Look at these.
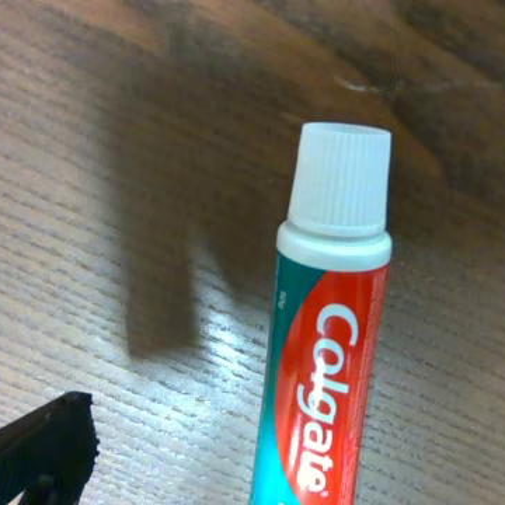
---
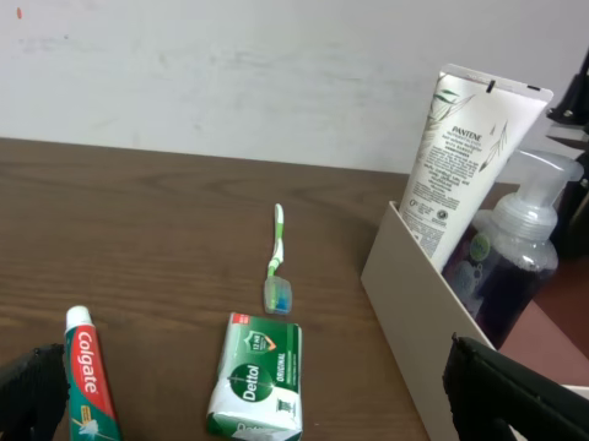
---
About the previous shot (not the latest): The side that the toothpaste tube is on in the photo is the right.
